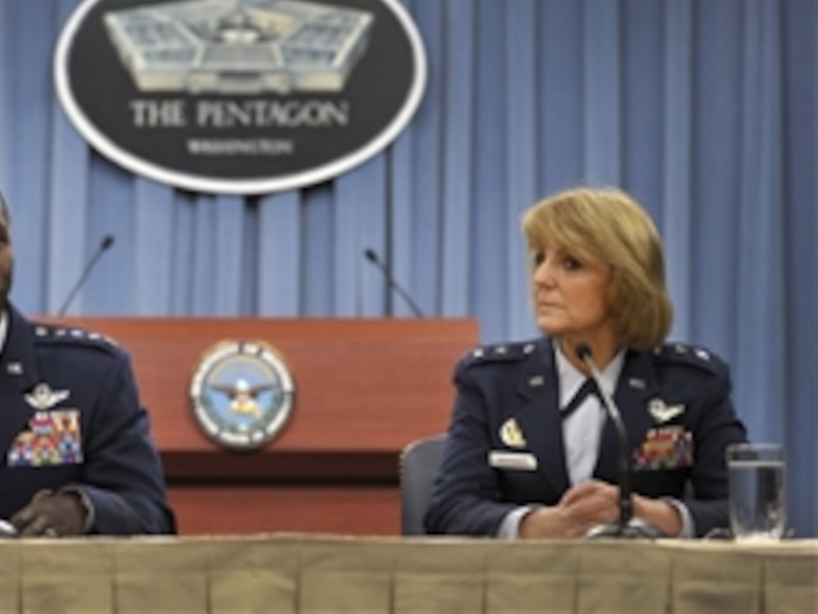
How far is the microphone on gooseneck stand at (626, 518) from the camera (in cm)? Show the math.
Edges: (583, 343), (593, 537)
True span ~ 26.3 cm
Span in the image = sqrt((593 - 583)**2 + (537 - 343)**2) = 194 px
Focal length ~ 3620 px
Distance = focal length * true span / span in the image = 3620 * 26.3 / 194 = 490.8 cm
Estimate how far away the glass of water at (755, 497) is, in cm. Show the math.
Edges: (755, 443), (757, 540)
True span ~ 12.3 cm
Span in the image = sqrt((757 - 755)**2 + (540 - 443)**2) = 97 px
Distance = focal length * true span / span in the image = 3620 * 12.3 / 97 = 459.0 cm
